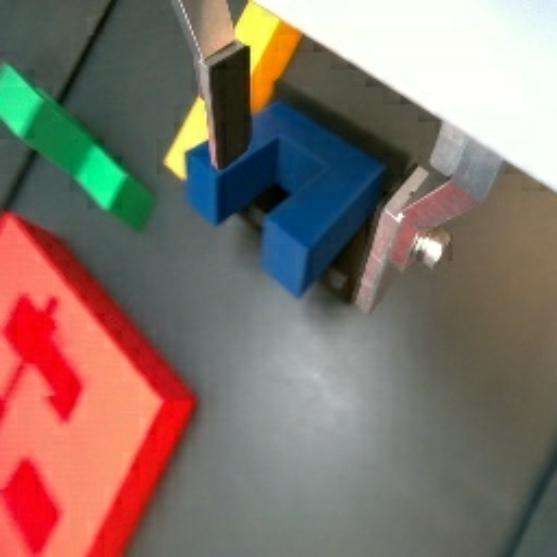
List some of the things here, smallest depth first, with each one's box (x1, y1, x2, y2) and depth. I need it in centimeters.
1. red puzzle board: [0, 213, 194, 557], 25.8 cm
2. yellow block: [165, 2, 302, 178], 29.4 cm
3. green block: [76, 146, 154, 228], 30.8 cm

